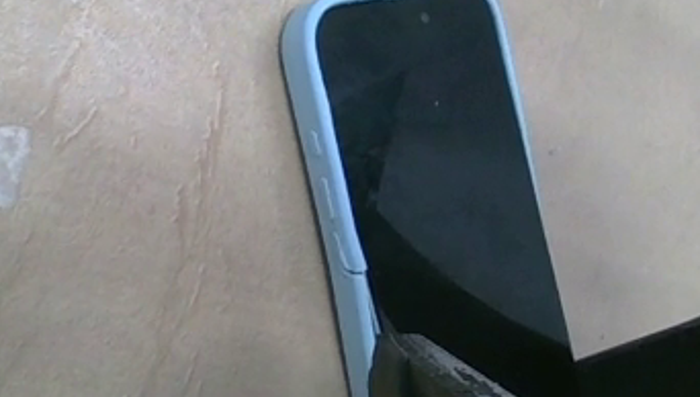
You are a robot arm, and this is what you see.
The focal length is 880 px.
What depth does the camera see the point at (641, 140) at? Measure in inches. Somewhere near 13.2 in.
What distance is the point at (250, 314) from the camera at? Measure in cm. Roughly 21.6 cm.
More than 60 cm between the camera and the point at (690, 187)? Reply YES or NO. NO
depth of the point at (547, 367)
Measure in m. The point at (547, 367) sits about 0.267 m away.
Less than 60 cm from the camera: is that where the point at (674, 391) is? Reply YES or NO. YES
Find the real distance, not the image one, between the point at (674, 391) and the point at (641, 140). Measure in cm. My estimate is 10.8 cm.
